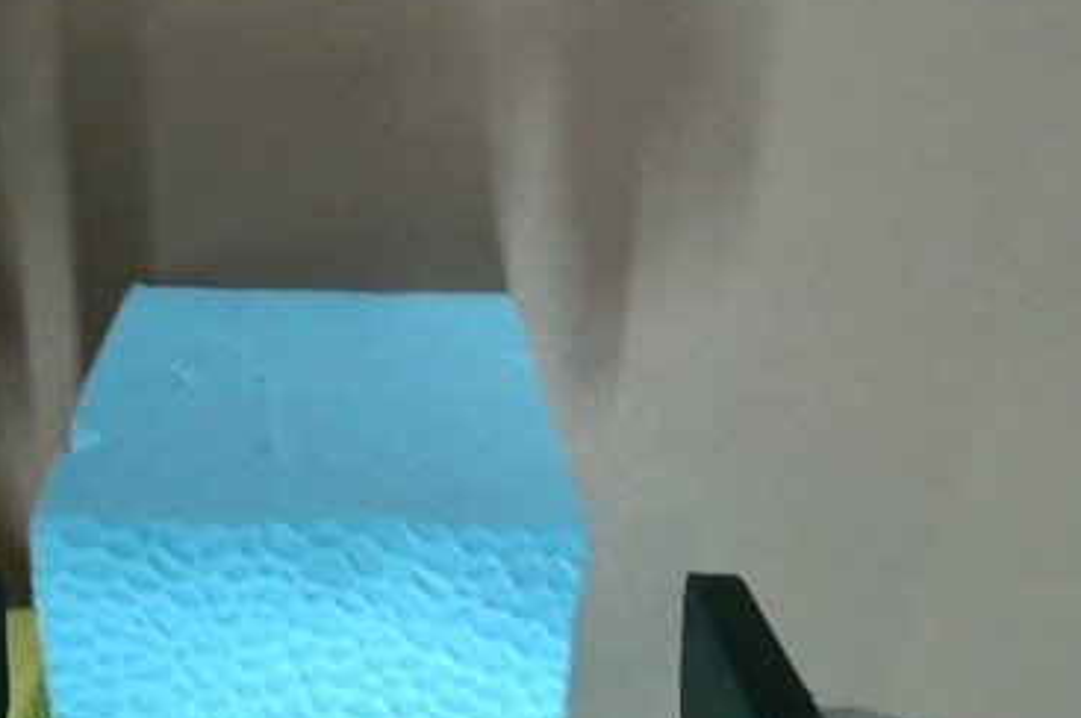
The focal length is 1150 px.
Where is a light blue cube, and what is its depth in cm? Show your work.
Position in the image: (313, 619)
Endpoints: (36, 594), (575, 594)
Apparent size = 575 − 36 = 539 px
True size ≈ 5.7 cm
Distance from the camera = focal length × true size / apparent size = 1150 × 5.7 / 539 = 12.2 cm
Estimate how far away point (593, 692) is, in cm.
20.6
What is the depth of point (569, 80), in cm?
16.8
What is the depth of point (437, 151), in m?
0.17
